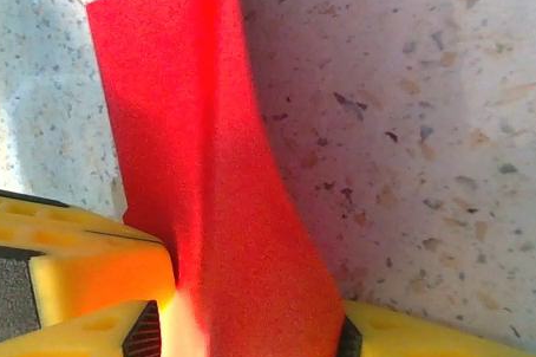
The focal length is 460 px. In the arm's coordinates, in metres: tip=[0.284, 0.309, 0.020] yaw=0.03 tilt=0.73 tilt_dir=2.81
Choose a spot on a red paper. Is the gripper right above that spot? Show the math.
Red paper: at (252, 323)
Where the gripper would land: (241, 323)
Gap right in the picture ≈ 0.007 m
Gap up in the picture ≈ 0.005 m
Picture right, in the arm's axes = (cos(yaw), sin(yaw)) = (cos(0.03), sin(0.03)) = (1.000, 0.030)
Picture up, in the arm's axes = (-sin(yaw), cos(yaw)) = (-0.030, 1.000)
Move = gap right × picture right + gap up × picture up = 0.007 × (1.000, 0.030) + 0.005 × (-0.030, 1.000) = (0.007, 0.005) m
Goal = tip + move = (0.284, 0.309) + (0.007, 0.005) = (0.291, 0.314) m
Distance to move = √(0.007² + 0.005²) = 0.009 m
Lined up (within 0.02 m)? 0.009 < 0.02, so yes
